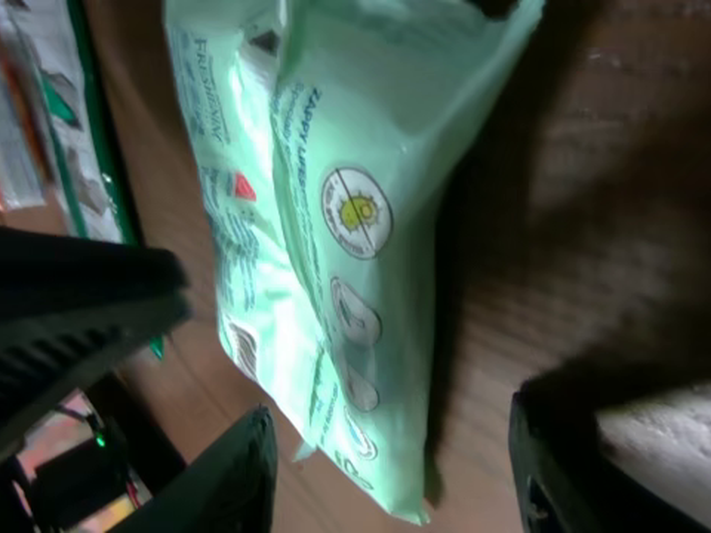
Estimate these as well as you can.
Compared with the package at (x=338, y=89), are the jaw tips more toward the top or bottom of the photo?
Bottom
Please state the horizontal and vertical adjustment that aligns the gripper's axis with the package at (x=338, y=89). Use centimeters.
Left 0.6 centimetres and up 6.6 centimetres
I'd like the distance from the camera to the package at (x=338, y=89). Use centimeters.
6.5 centimetres
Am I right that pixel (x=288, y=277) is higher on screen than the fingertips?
Yes
